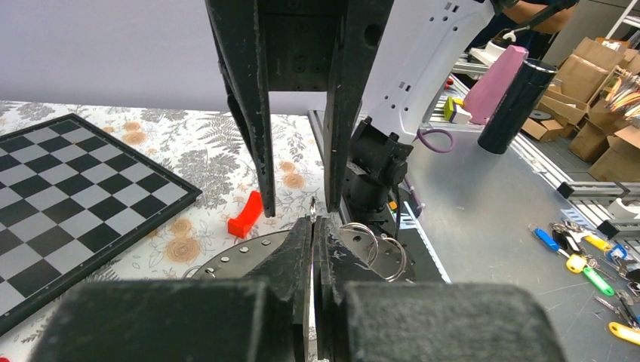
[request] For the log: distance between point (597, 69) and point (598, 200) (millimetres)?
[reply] Just about 3029 mm.
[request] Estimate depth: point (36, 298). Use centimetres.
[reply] It's 33.5 cm away.
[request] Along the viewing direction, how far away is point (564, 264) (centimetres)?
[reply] About 53.6 cm from the camera.
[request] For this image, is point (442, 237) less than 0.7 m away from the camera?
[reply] yep
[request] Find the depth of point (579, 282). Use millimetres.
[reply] Maybe 511 mm.
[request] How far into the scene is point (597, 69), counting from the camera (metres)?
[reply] Looks like 2.857 m.
